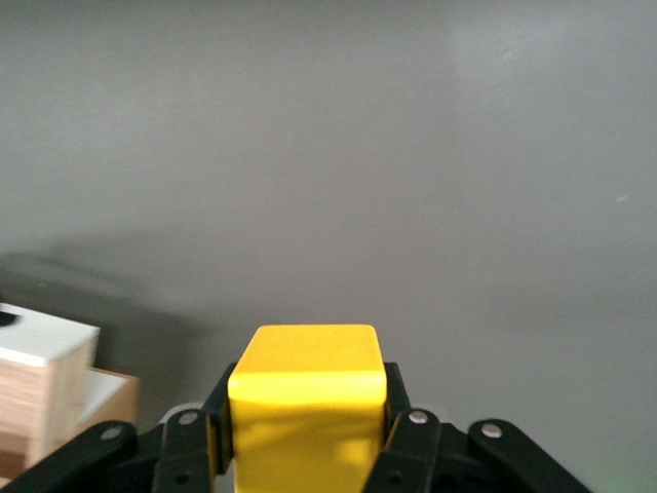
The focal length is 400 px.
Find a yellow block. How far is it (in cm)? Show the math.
Pixel: (306, 384)
Opposite edges: (231, 408), (383, 408)
Apparent span = 383 - 231 = 152 px
True span: about 4.7 cm
Distance = focal length * true span / apparent span = 400 * 4.7 / 152 = 12.4 cm
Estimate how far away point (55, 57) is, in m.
0.479
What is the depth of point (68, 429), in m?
0.441
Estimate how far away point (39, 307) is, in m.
0.545
